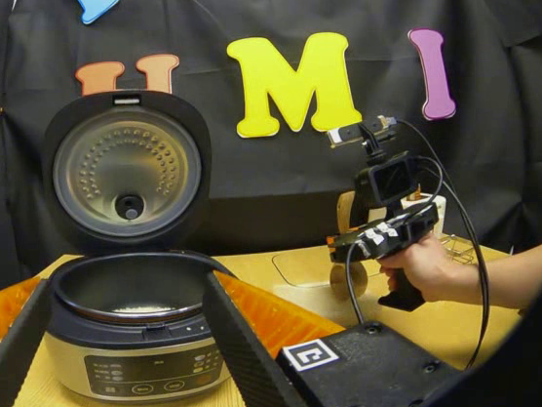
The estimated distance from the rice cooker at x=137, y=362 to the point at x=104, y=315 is 6 cm.
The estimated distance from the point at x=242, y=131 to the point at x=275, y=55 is 24 cm.
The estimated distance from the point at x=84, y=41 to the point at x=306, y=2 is 69 cm.
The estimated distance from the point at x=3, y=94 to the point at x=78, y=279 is 84 cm.
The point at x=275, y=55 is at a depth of 70 cm.
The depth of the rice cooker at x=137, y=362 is 21 cm.
